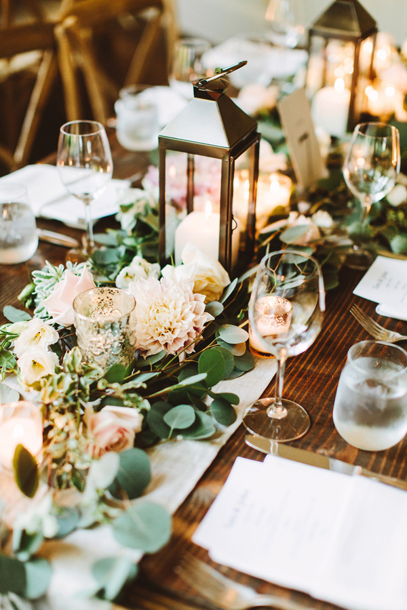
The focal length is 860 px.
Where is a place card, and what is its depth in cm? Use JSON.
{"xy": [301, 139], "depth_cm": 140.3}
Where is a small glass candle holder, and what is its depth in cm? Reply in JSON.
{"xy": [104, 326], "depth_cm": 93.3}
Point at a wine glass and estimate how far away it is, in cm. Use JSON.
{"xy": [283, 334], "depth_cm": 91.8}
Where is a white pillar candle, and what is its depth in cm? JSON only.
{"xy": [204, 234], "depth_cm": 111.3}
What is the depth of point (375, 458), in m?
0.92
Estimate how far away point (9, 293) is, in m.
1.16
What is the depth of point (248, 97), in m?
1.63
